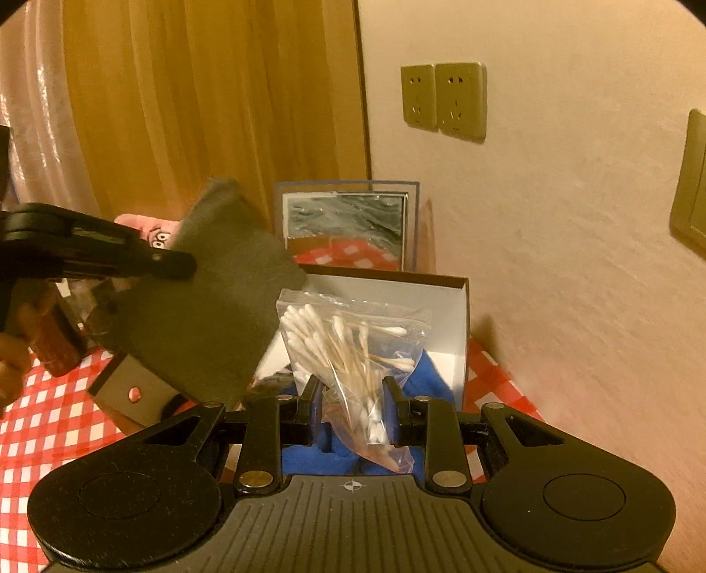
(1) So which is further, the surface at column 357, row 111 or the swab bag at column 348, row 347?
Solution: The surface at column 357, row 111 is more distant.
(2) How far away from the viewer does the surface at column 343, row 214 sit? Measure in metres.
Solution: It's 0.458 metres away.
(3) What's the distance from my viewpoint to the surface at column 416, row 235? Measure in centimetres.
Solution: Approximately 44.1 centimetres.
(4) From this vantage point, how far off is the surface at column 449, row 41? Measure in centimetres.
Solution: The depth is 27.3 centimetres.
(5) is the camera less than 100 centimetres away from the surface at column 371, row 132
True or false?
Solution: True
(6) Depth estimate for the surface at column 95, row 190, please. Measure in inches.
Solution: Somewhere near 16.1 inches.
